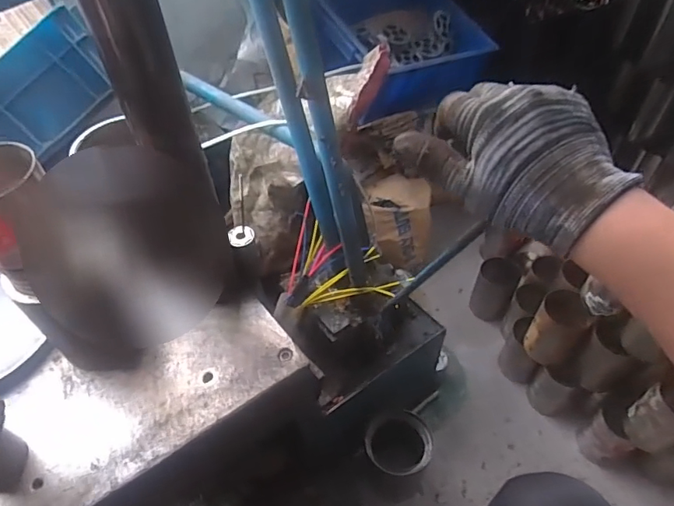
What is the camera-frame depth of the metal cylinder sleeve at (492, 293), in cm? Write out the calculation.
Opposite edges: (506, 257), (480, 320)
Actual size across the view: about 16.0 cm
Size in the image = sqrt((506 - 480)^2 + (320 - 257)^2) = 68 px
Focal length: about 490 px
Depth = focal length * actual size / size in the image = 490 * 16.0 / 68 = 115.3 cm
